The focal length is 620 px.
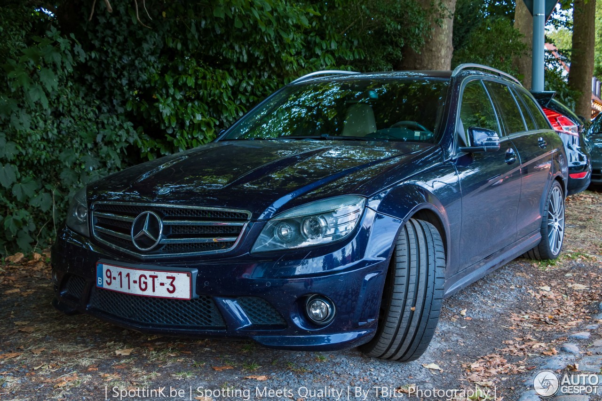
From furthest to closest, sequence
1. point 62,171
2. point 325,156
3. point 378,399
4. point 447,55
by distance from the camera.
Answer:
point 447,55 > point 62,171 > point 325,156 > point 378,399

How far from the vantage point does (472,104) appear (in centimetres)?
416

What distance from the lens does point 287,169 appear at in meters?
3.17

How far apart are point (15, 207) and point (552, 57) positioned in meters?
17.1

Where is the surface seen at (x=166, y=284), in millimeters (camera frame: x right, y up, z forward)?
(-608, -379, 2824)

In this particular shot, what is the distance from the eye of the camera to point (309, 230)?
2730mm

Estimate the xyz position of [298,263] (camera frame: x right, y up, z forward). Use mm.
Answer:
(-9, -272, 2674)

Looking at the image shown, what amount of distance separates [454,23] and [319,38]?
733 cm

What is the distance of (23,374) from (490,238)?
283 cm

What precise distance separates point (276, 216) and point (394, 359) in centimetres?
105

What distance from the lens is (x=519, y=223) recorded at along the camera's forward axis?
4562mm

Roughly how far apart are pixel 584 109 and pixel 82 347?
618 inches

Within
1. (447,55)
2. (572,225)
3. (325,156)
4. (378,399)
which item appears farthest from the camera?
(447,55)

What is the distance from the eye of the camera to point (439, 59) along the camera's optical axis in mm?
9680

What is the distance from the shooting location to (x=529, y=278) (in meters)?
5.11

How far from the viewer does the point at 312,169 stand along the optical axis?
3.14 m

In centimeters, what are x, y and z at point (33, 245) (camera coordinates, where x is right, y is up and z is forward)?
(-255, -43, 594)

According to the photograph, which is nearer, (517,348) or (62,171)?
(517,348)

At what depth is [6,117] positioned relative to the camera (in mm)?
5438

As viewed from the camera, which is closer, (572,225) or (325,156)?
(325,156)

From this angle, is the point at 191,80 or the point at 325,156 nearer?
the point at 325,156

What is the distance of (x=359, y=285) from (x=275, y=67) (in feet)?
18.6

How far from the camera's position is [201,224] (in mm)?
2840
